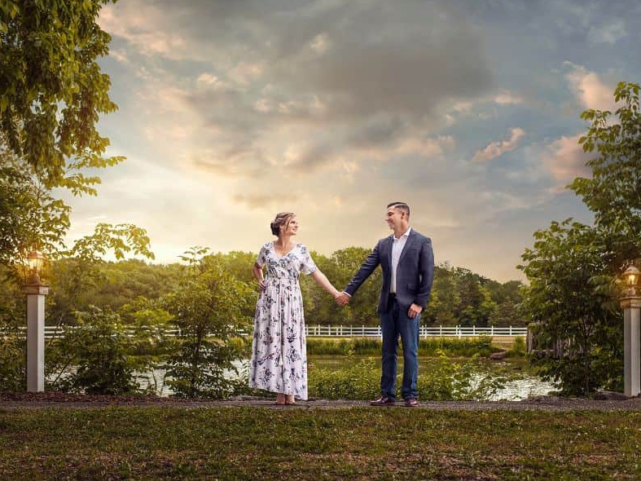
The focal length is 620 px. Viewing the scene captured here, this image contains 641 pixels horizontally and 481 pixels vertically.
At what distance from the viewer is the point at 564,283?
9703 millimetres

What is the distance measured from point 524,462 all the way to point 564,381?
6073 millimetres

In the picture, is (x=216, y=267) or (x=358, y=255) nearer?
(x=216, y=267)

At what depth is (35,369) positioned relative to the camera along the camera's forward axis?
878cm

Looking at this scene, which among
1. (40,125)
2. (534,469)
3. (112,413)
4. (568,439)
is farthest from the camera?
(40,125)

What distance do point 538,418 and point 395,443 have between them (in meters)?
1.61

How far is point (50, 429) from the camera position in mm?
5607

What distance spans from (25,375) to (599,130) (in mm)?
9969

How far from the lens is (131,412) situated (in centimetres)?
610

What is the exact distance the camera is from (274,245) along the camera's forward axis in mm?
6953

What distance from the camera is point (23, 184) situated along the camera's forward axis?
12.3 meters

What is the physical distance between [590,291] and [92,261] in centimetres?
837

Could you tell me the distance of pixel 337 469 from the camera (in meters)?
4.27

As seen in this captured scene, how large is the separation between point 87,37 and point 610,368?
9.22 metres

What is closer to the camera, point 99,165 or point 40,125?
point 40,125

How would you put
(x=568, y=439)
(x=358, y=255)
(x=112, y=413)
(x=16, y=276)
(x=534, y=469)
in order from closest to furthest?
(x=534, y=469)
(x=568, y=439)
(x=112, y=413)
(x=16, y=276)
(x=358, y=255)

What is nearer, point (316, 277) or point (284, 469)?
point (284, 469)

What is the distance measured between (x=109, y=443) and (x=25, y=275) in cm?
638

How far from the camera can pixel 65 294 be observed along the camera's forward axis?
38.2 ft

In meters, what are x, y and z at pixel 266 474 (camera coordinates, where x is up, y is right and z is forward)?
(-1.59, -0.36, 4.25)

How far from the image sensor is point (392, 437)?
513cm

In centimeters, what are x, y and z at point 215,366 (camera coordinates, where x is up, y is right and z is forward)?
(-183, -153, 911)

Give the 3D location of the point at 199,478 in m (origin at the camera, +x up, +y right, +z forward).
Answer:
(-1.58, -0.81, 4.17)
